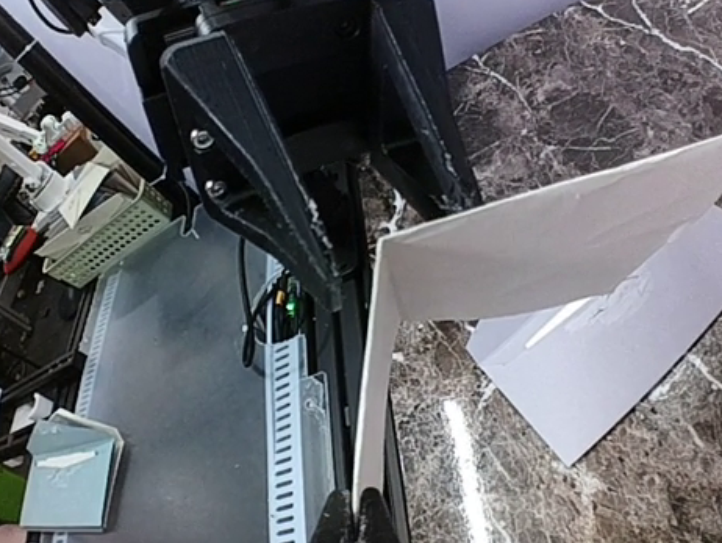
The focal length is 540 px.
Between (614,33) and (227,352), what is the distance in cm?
56.2

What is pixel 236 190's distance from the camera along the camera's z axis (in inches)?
6.46

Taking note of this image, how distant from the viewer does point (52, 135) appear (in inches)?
42.78

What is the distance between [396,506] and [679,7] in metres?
0.585

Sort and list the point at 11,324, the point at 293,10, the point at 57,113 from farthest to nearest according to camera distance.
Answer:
the point at 11,324, the point at 57,113, the point at 293,10

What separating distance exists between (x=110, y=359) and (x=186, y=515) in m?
0.326

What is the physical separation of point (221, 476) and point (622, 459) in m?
0.354

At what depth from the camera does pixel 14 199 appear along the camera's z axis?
291.2 cm

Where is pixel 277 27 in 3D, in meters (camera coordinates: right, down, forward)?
(-0.024, -0.071, 0.143)

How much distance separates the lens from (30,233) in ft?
8.329

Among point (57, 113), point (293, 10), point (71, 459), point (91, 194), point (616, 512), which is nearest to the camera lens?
point (293, 10)

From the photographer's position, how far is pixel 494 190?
496mm

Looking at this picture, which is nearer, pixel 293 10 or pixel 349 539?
pixel 349 539

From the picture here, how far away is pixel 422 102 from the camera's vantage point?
136mm

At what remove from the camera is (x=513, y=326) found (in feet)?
1.306

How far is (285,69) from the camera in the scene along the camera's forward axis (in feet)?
0.515

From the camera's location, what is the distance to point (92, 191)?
74.9 centimetres

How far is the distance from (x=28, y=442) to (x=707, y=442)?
0.774m

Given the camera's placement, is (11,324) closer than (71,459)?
No

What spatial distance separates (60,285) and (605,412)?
3.508 m

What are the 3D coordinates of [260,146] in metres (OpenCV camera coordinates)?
(-0.025, -0.030, 0.127)

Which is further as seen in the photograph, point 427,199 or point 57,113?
point 57,113

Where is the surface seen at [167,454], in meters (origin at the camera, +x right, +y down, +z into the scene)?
(-0.207, 0.200, 0.533)
